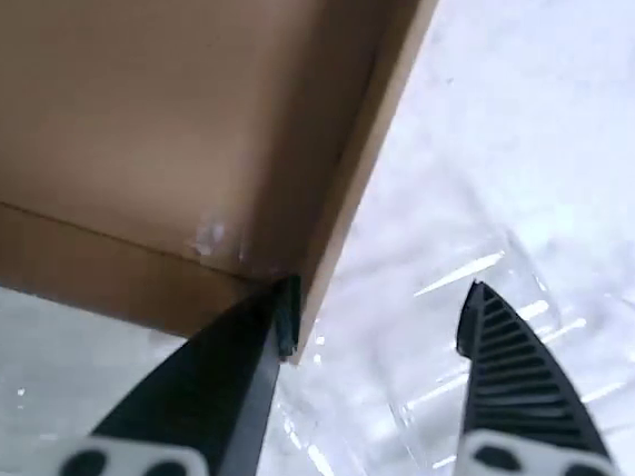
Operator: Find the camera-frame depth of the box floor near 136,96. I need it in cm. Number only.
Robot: 17.6
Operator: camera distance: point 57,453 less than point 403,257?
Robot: Yes.
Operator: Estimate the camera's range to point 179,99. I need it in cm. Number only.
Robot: 17.6
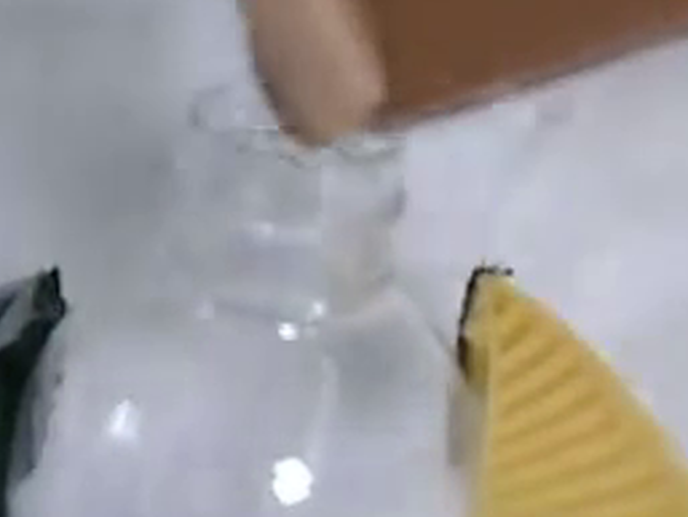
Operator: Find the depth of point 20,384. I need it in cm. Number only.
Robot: 11.1
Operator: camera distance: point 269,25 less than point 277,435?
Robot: Yes.
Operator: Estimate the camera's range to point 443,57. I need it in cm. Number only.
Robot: 7.9
